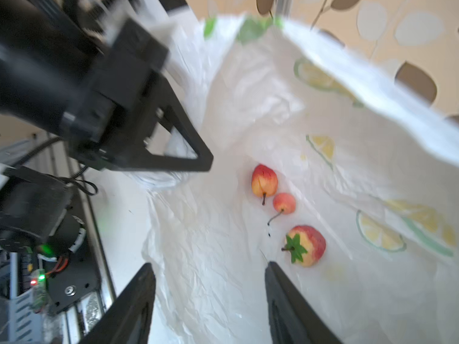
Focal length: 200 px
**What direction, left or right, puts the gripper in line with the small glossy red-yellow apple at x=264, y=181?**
right

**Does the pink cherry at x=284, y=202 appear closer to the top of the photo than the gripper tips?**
yes

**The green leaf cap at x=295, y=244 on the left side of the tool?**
no

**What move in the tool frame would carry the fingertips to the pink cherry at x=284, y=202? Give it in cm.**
right: 13.8 centimetres, then down: 14.3 centimetres, then forward: 22.9 centimetres

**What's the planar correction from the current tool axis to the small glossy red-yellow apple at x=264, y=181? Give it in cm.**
right: 10.5 centimetres, then down: 11.7 centimetres

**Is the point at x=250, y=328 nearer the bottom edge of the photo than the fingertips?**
yes

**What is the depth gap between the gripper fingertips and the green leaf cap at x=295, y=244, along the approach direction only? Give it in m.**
about 0.161 metres

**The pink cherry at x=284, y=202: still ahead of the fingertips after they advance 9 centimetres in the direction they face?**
yes

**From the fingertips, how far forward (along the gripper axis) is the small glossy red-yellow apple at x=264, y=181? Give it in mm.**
about 256 millimetres

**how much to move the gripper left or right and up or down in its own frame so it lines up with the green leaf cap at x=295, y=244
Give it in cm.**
right: 13.4 centimetres, then down: 16.4 centimetres

